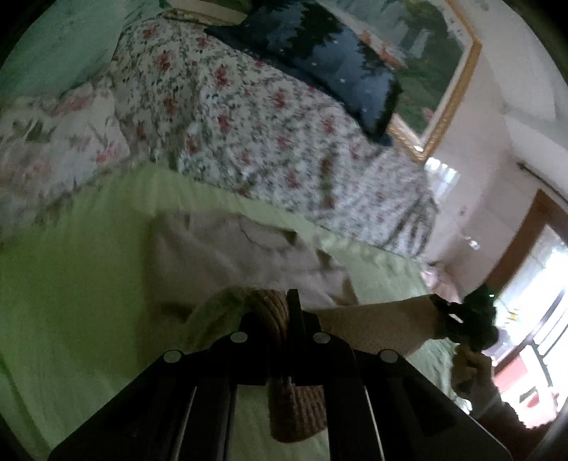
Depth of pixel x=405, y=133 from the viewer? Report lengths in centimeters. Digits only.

77.3

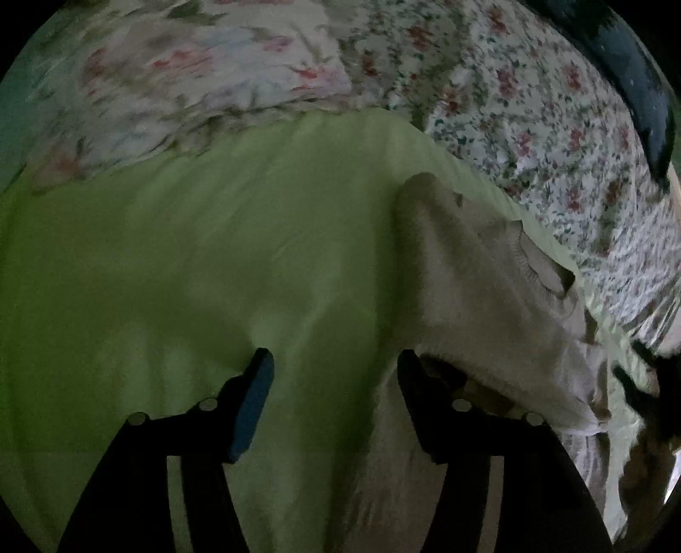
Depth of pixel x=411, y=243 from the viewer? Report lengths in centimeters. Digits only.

20.0

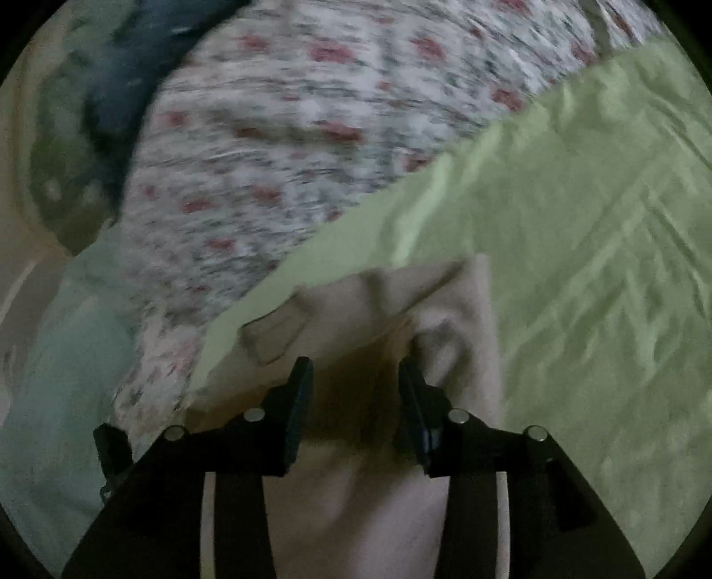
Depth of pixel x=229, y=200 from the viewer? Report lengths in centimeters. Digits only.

36.3

